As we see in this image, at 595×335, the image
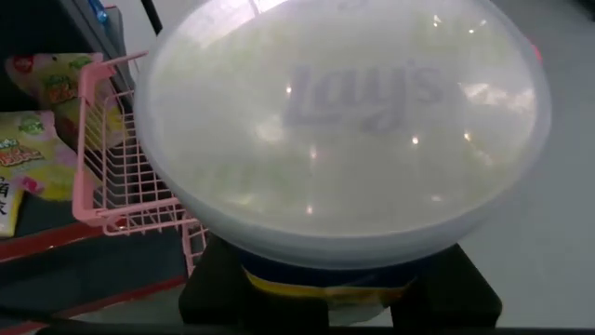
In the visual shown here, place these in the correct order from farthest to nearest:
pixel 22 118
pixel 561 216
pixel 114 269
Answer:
pixel 561 216, pixel 114 269, pixel 22 118

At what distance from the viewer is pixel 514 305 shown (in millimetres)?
1067

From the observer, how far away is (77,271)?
95.4 cm

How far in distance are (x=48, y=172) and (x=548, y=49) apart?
2.383 m

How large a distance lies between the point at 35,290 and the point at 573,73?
8.500 ft

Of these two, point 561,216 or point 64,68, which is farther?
point 561,216

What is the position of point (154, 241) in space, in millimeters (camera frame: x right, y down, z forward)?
(-454, 236, 996)

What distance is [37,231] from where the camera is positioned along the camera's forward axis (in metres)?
0.611

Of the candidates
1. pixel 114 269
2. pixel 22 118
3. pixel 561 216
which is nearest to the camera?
pixel 22 118

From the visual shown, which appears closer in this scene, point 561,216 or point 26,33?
point 26,33

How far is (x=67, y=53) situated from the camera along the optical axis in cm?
61.9

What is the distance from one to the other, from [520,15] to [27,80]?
8.198 ft

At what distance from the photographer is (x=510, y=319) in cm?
103.8

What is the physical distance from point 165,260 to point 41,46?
2.137 feet

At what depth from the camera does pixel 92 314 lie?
98.2cm

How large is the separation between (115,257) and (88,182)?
0.648 metres

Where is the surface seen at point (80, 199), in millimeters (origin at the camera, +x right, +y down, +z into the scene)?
(-291, 42, 417)

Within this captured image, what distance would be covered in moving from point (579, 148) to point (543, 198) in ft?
1.262

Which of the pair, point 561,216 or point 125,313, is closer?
point 125,313

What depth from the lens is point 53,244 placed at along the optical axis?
0.629 metres

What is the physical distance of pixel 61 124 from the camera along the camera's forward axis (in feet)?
2.090

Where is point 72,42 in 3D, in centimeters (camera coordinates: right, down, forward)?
(-44.0, -24.9, 60.7)

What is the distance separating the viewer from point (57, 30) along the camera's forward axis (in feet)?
1.907
